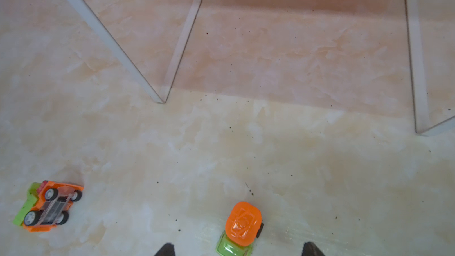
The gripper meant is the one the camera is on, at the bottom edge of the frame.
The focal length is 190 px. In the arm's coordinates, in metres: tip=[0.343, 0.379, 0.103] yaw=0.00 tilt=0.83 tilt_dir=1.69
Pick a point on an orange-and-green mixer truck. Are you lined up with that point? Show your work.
Orange-and-green mixer truck: at (241, 233)
Spot straight below the gripper: (245, 241)
Error right in the image ≈ -0.003 m
Error up in the image ≈ 0.006 m
Image right, in the arm's axes = (cos(yaw), sin(yaw)) = (cos(0.00), sin(0.00)) = (1.000, 0.000)
Image up, in the arm's axes = (-sin(yaw), cos(yaw)) = (0.000, 1.000)
Move = error right * image right + error up * image up = -0.003 * (1.000, 0.000) + 0.006 * (0.000, 1.000) = (-0.003, 0.006) m
Goal = tip + move = (0.343, 0.379) + (-0.003, 0.006) = (0.340, 0.385) m
Distance to move = sqrt((-0.003)^2 + 0.006^2) = 0.007 m
Lined up (within 0.02 m)? 0.007 < 0.02, so yes
